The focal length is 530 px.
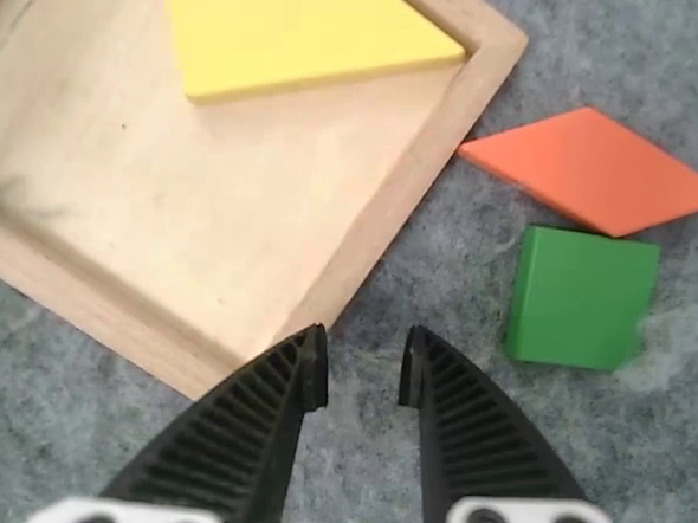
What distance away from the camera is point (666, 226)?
0.147 metres

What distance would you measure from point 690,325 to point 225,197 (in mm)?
125

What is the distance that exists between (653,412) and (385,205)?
100 millimetres

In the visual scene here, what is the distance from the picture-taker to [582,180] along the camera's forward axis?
0.445 feet

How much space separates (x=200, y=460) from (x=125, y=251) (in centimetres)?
7.1

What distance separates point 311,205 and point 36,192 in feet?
0.222

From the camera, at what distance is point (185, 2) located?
0.417ft

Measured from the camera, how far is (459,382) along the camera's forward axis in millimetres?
105

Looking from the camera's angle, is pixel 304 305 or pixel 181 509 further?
pixel 304 305

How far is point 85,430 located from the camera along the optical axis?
0.468 feet

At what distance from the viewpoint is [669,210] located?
5.42 inches

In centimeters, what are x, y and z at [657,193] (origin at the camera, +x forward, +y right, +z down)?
(13.7, 8.1, -1.8)

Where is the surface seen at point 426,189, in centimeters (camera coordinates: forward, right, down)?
(13.4, 2.0, -1.8)

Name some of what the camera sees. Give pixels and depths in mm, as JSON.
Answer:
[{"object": "yellow triangle", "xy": [301, 28], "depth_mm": 128}, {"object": "green square", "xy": [582, 298], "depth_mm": 138}, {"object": "orange parallelogram", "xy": [595, 170], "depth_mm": 136}]

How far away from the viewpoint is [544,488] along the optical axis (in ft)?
0.263

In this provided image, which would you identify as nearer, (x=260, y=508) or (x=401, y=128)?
(x=260, y=508)

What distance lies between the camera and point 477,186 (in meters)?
0.143
